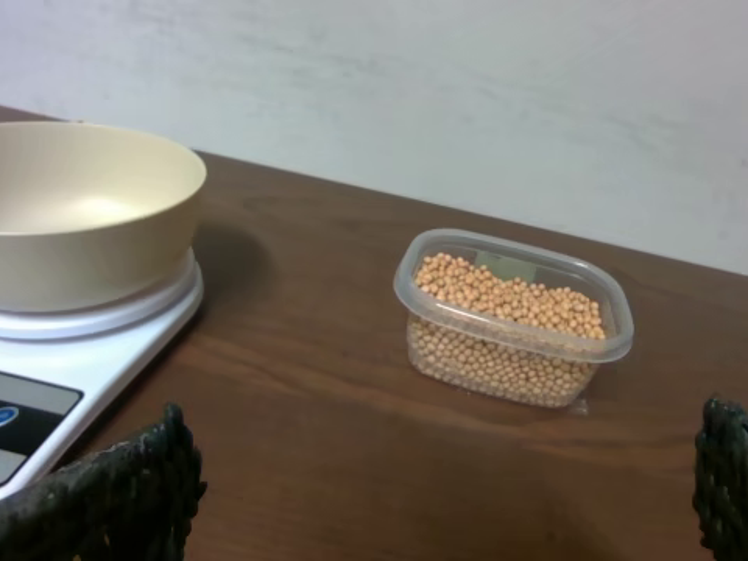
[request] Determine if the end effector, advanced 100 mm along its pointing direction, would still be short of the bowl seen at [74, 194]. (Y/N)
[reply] Y
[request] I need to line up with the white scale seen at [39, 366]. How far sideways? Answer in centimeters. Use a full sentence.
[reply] The lateral move that lines the hand up with the white scale seen at [39, 366] is 21.8 cm left.
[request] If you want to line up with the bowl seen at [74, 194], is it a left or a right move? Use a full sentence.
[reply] To reach the bowl seen at [74, 194], the hand has to go left.
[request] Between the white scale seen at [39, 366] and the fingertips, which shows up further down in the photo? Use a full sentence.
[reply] The fingertips are further down in the photo.
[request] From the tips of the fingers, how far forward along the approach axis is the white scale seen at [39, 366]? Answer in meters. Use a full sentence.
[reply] Moving straight along its axis, the tool tip reaches the level of the white scale seen at [39, 366] after 0.155 m.
